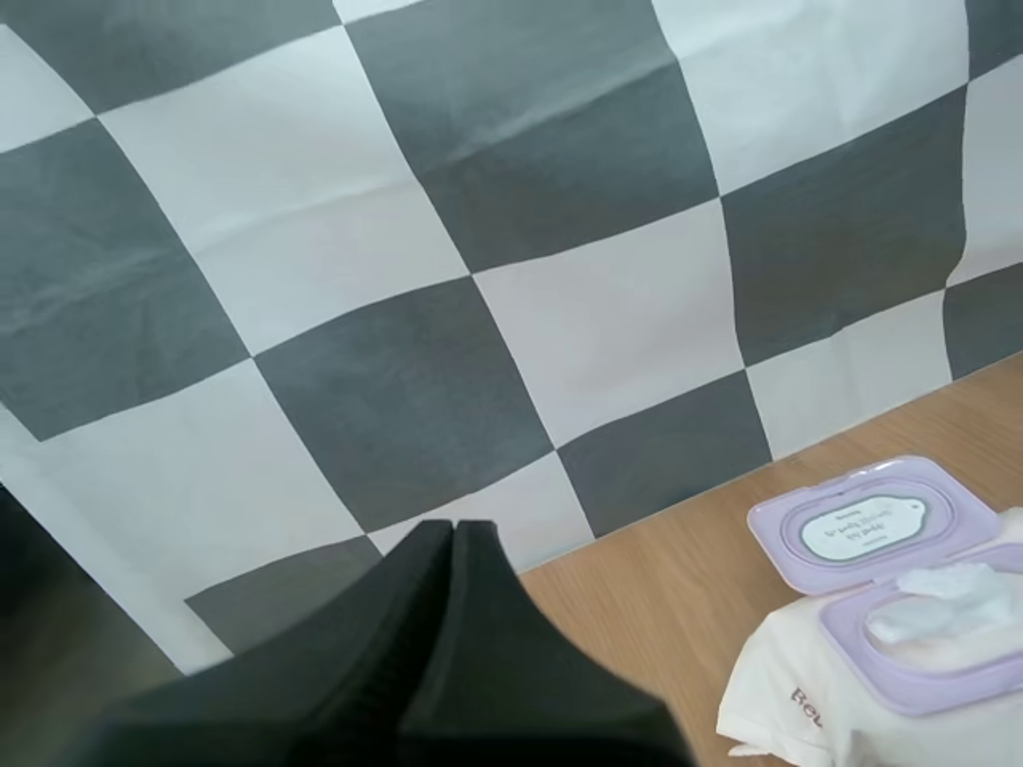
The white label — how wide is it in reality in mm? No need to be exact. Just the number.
28
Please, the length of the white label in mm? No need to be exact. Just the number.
67
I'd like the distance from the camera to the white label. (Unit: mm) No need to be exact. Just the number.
326
